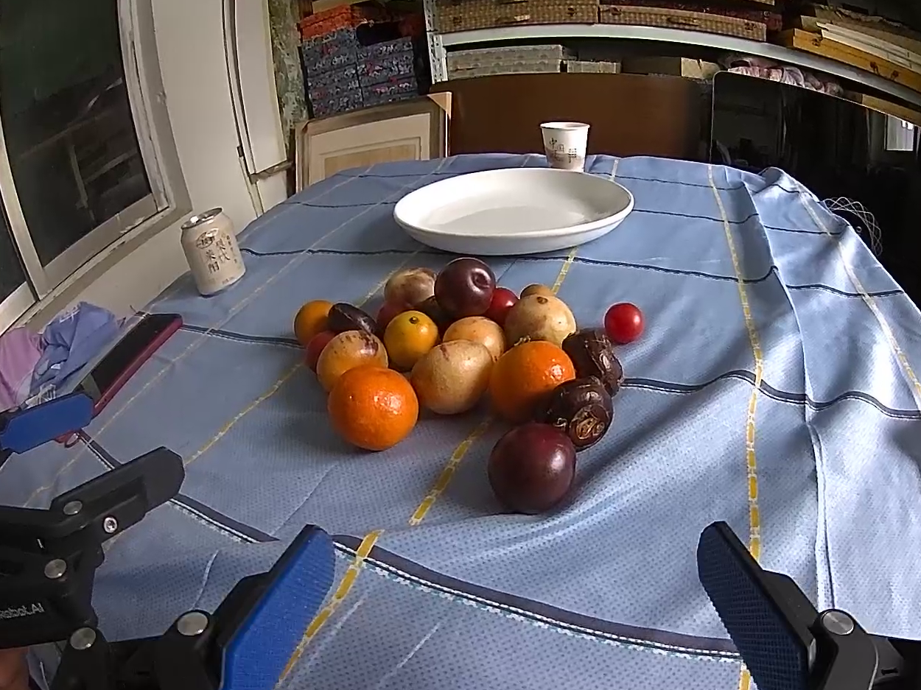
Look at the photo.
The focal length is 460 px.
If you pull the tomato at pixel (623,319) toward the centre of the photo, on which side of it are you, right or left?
left

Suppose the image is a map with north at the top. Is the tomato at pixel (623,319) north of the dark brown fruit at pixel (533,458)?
yes

